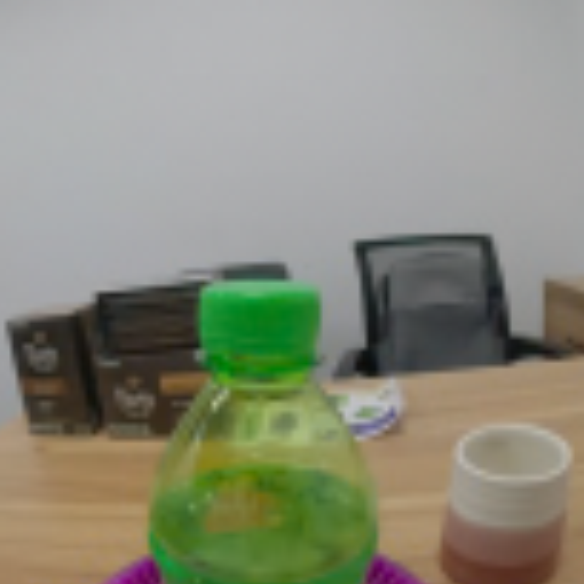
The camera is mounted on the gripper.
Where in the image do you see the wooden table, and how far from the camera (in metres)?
<20, 541>, 0.320 metres

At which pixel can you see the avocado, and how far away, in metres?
Not in the image

